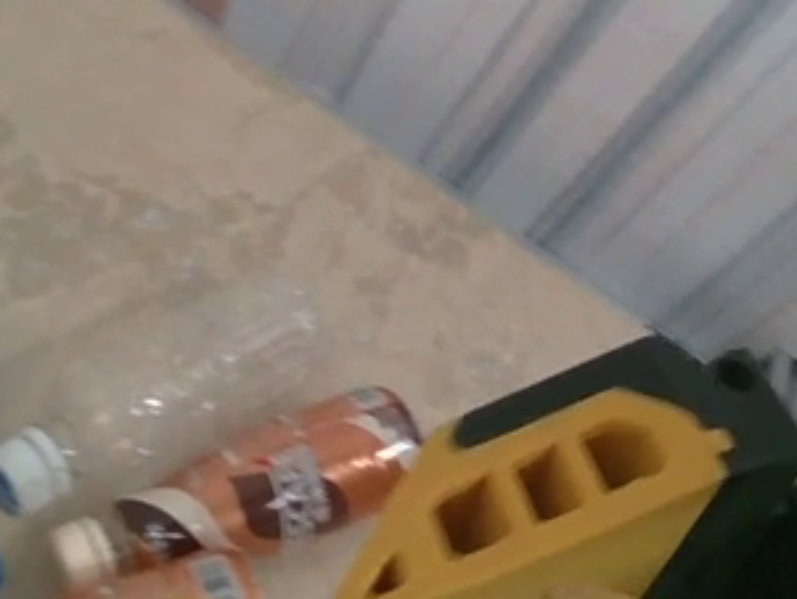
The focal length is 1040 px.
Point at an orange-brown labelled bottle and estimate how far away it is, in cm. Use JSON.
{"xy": [321, 465], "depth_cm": 44.5}
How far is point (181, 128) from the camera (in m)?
0.604
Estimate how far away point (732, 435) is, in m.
0.148
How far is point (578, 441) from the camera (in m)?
0.150
